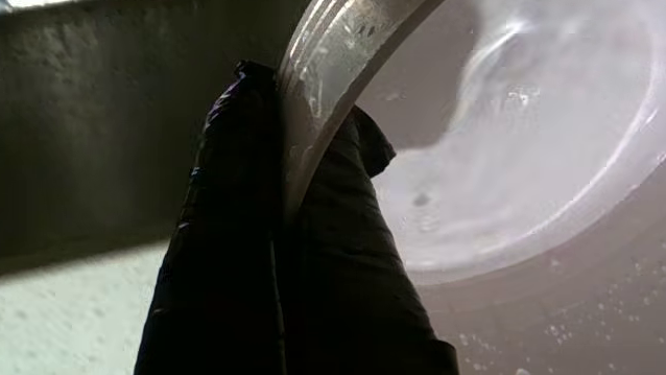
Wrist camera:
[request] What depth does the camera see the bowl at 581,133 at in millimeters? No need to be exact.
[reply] 184
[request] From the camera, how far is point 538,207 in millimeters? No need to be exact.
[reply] 196
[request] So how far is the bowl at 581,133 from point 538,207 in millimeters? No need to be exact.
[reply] 24
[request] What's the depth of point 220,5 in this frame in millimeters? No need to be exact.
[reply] 445
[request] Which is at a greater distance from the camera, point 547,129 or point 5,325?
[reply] point 5,325
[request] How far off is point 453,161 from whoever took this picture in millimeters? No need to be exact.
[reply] 179
